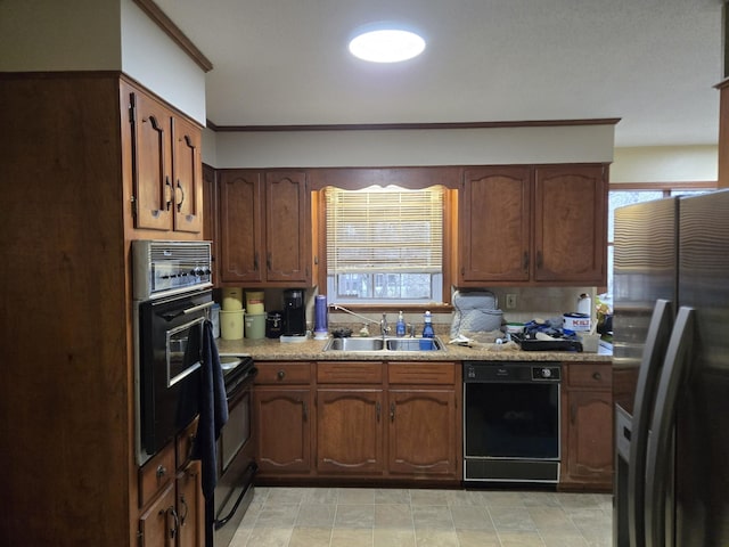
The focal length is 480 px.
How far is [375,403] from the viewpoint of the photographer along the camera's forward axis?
10.2 feet

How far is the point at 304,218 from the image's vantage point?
11.3 feet

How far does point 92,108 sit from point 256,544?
226 cm

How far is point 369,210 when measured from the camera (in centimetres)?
380

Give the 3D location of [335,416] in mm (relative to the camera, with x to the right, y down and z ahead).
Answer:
(-190, 936, 3127)

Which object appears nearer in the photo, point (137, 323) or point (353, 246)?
point (137, 323)

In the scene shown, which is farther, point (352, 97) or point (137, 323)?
point (352, 97)

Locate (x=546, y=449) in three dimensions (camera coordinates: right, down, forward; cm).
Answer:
(116, 112, 304)

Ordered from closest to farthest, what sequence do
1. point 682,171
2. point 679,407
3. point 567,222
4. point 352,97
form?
point 679,407 → point 352,97 → point 567,222 → point 682,171

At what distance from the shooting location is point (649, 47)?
2.08 metres

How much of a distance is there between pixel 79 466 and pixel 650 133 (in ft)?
13.8

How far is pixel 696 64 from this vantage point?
227cm

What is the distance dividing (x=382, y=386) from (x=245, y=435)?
2.95 feet

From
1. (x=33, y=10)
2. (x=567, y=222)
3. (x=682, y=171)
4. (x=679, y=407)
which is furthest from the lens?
(x=682, y=171)

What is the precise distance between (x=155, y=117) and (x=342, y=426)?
2177mm

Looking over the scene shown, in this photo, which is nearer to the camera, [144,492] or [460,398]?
[144,492]

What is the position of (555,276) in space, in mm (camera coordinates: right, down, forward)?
(1339, 20, 3354)

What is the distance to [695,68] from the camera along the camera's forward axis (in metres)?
2.33

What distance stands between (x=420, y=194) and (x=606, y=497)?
2.44m

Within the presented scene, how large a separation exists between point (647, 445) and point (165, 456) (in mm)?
1598

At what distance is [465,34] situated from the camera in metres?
1.94

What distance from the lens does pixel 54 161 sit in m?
1.51

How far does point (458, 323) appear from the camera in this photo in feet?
11.7
